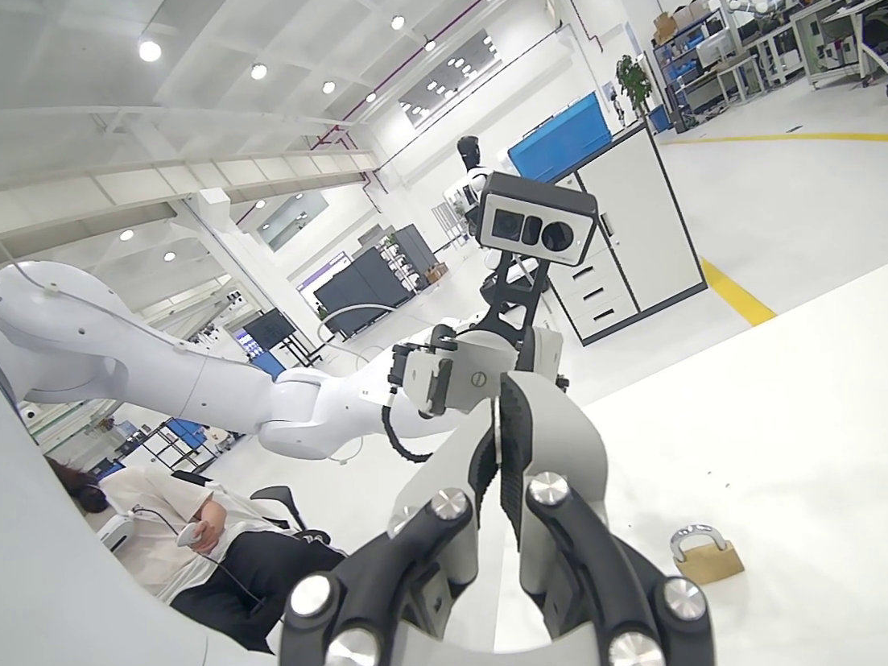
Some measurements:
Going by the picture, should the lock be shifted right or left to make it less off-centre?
left

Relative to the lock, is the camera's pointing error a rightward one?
no

